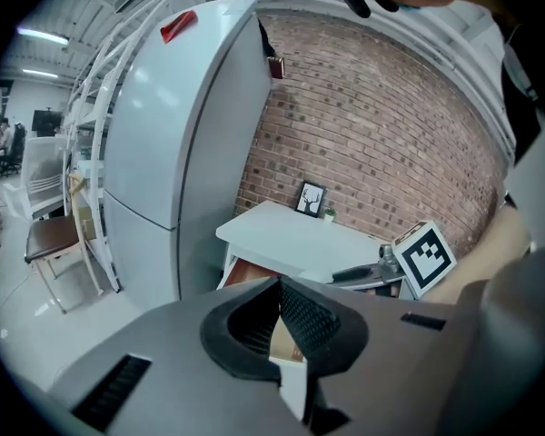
Camera-to-point at (179, 167) range? Answer: 12.4 inches.
What is the distance between the point at (336, 91) and the point at (347, 300), measured point to point? Answer: 43.6 inches.
Compare the point at (347, 300) with the point at (336, 91): which one is closer to the camera? Answer: The point at (347, 300).
checking depth order, the point at (371, 150) or the point at (203, 141) nearer the camera? Answer: The point at (203, 141).
what is distance of the point at (306, 117) to the camera Answer: 28.5 inches.
The point at (224, 143) and the point at (306, 117): distance? Answer: 22.4 inches.
Guess how far the point at (224, 143) is from the lens. Answer: 19.7 inches.
Now find how far the point at (371, 150) is from the point at (203, 141). Answer: 37.0 inches.
